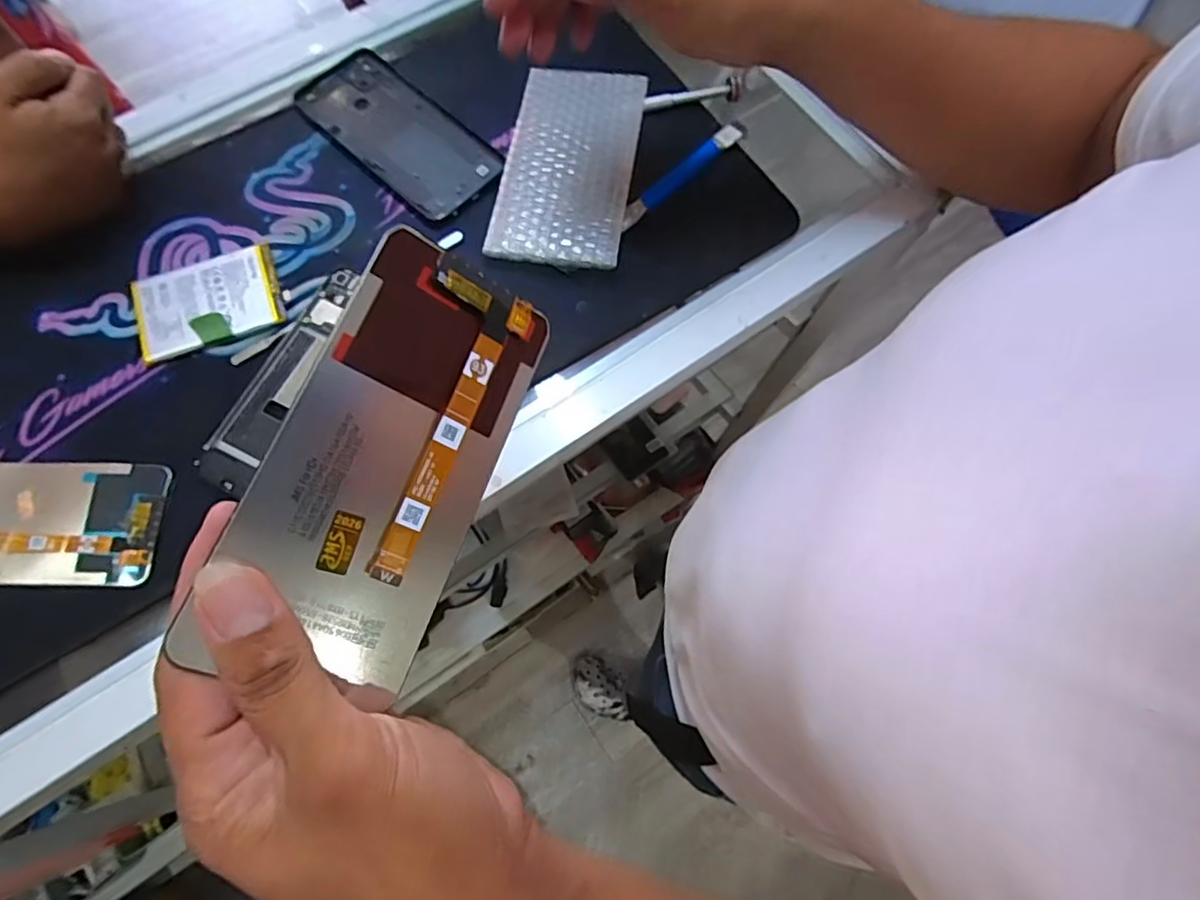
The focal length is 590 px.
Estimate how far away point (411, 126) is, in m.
0.430
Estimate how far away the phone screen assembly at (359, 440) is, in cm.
20.3
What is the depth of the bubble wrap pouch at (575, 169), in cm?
41.9
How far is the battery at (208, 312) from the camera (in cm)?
38.2
